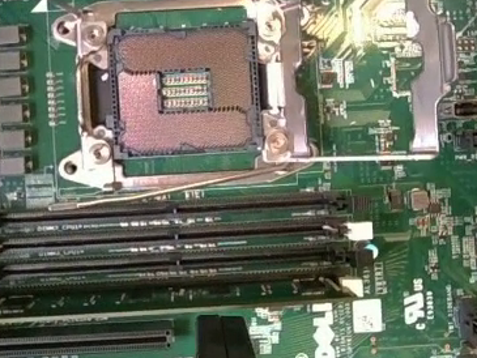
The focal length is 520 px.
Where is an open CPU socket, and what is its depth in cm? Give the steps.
Location: (184, 90)
Edge pixels: (79, 98), (294, 84)
Size in pixels = sqrt((294 - 79)^2 + (98 - 84)^2) = 215 px
Real size ≈ 8.6 cm
Distance = focal length * real size / size in pixels = 520 * 8.6 / 215 = 20.8 cm
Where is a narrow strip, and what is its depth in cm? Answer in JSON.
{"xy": [158, 294], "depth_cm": 19.4}
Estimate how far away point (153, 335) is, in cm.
20.1
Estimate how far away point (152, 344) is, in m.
0.201
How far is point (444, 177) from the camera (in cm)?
20.9
